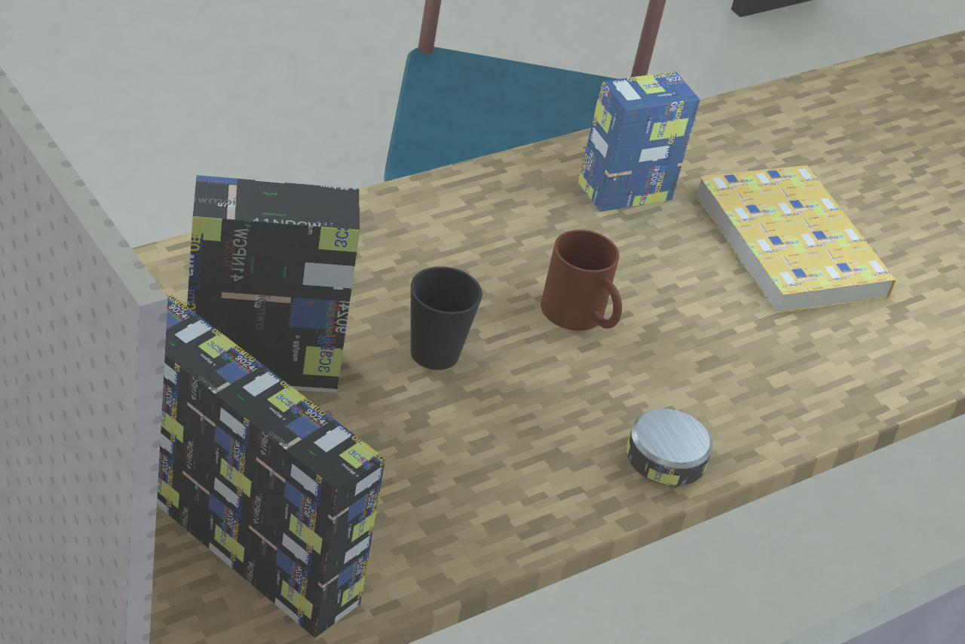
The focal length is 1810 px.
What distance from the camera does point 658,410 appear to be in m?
1.873

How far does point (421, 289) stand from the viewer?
6.252 feet

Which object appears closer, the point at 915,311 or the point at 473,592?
the point at 473,592

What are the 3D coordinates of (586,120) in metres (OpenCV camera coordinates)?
(0.180, -0.347, 3.113)

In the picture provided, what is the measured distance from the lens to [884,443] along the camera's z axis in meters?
1.973

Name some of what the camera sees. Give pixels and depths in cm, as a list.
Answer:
- cup (442,315): 185.4 cm
- box (277,272): 175.5 cm

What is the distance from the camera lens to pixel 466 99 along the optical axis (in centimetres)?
310.2

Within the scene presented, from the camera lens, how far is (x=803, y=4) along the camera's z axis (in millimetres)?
4465

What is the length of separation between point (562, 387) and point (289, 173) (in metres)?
1.804

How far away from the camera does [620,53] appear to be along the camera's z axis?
4160 mm

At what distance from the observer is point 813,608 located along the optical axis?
2.971 meters

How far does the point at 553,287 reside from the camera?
1982mm

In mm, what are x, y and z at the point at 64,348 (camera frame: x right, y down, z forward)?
(-311, 20, 1342)

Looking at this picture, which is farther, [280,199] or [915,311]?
[915,311]

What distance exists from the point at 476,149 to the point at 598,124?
874mm

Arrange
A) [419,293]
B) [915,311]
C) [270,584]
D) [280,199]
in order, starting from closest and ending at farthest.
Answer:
[270,584], [280,199], [419,293], [915,311]

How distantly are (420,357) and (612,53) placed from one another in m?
2.365

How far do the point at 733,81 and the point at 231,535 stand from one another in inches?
107.48
